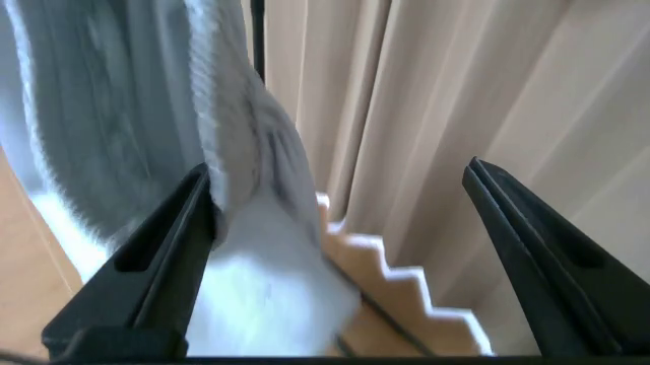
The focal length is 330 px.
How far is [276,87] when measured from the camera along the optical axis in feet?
2.95
